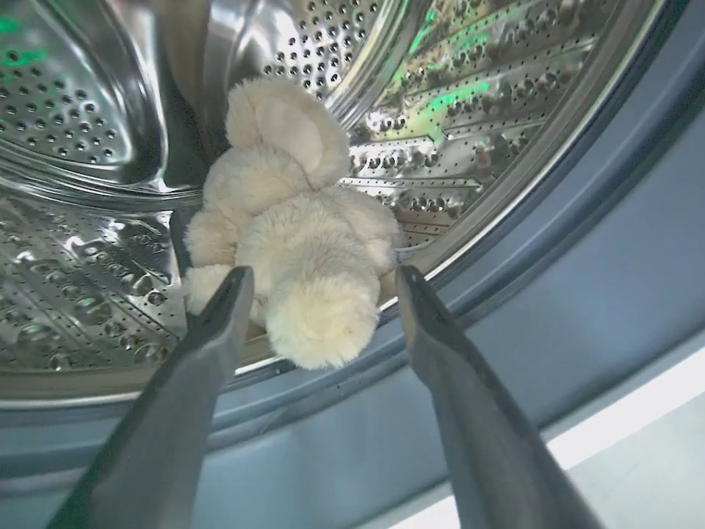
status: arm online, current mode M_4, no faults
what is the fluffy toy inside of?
a metal washing machine drum

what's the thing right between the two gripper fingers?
a cream stuffed animal

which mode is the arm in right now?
M_4

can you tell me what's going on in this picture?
a gripper is reaching into a shiny metal washer drum with a cream-coloured plush toy lying in it.

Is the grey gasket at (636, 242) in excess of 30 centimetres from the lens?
Nope

